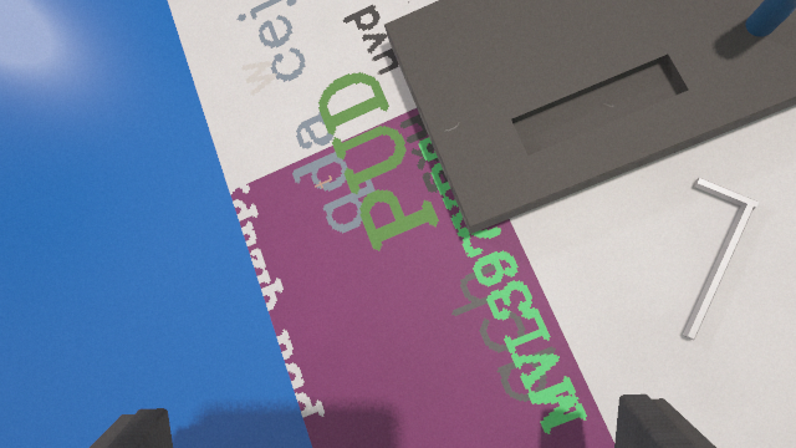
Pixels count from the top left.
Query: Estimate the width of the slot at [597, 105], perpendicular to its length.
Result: approximately 1.3 cm
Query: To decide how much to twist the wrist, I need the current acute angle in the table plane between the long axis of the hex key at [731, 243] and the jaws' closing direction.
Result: approximately 60°
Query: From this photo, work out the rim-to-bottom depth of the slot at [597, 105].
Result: approximately 0.5 cm
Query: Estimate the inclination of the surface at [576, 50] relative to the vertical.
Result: approximately 90°
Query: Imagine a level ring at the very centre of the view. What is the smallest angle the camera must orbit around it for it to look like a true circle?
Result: approximately 14°
